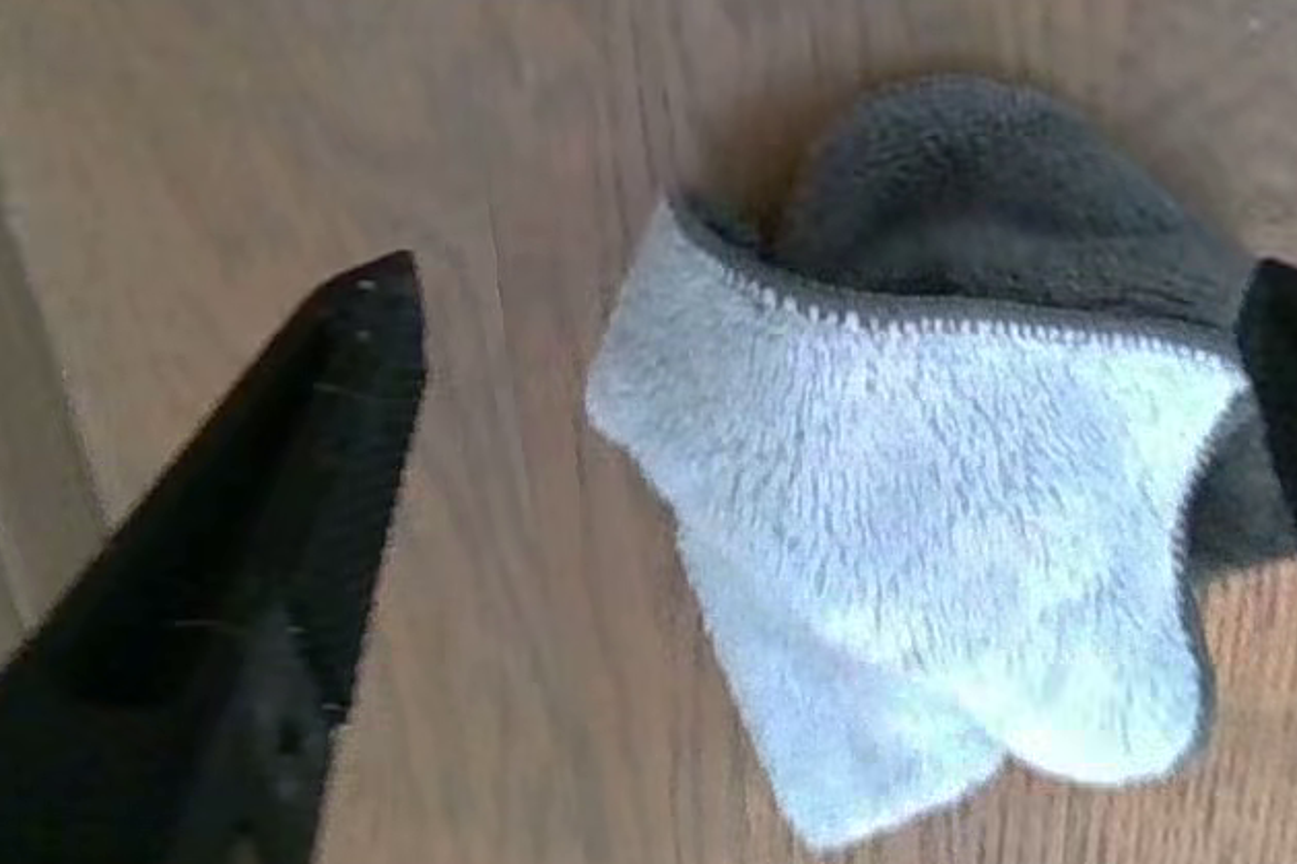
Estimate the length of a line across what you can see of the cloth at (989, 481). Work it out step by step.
Physical size: about 12.9 cm
Endpoints: (825, 140), (1135, 781)
Size in pixels = sqrt((1135 - 825)^2 + (781 - 140)^2) = 712 px
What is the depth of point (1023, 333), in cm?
20.5
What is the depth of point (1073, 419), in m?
0.214
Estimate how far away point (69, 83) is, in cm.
27.3
